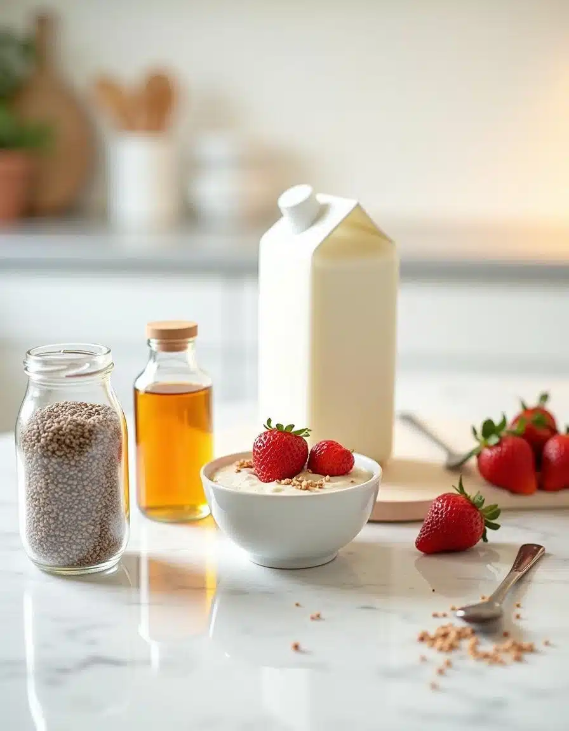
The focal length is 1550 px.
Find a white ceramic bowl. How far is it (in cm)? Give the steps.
Pixel: (291, 518)
Endpoints: (212, 514), (367, 519)
Size in pixels = sqrt((367 - 212)^2 + (519 - 514)^2) = 155 px
Actual size: about 9.9 cm
Depth = focal length * actual size / size in pixels = 1550 * 9.9 / 155 = 99.0 cm
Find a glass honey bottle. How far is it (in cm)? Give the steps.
Pixel: (173, 426)
Endpoints: (173, 320), (173, 520)
Size in pixels = 520 - 320 = 200 px
Actual size: about 14.3 cm
Depth = focal length * actual size / size in pixels = 1550 * 14.3 / 200 = 110.8 cm
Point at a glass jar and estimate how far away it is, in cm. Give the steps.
Pixel: (71, 461)
Endpoints: (66, 345), (77, 573)
Size in pixels = sqrt((77 - 66)^2 + (573 - 345)^2) = 228 px
Actual size: about 14.7 cm
Depth = focal length * actual size / size in pixels = 1550 * 14.7 / 228 = 99.9 cm
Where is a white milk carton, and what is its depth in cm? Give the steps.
Pixel: (329, 323)
Endpoints: (309, 187), (345, 446)
Size in pixels = sqrt((345 - 309)^2 + (446 - 187)^2) = 261 px
Actual size: about 19.6 cm
Depth = focal length * actual size / size in pixels = 1550 * 19.6 / 261 = 116.4 cm
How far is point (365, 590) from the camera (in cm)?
98.3
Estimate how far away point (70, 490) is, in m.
0.989
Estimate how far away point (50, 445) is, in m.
0.985
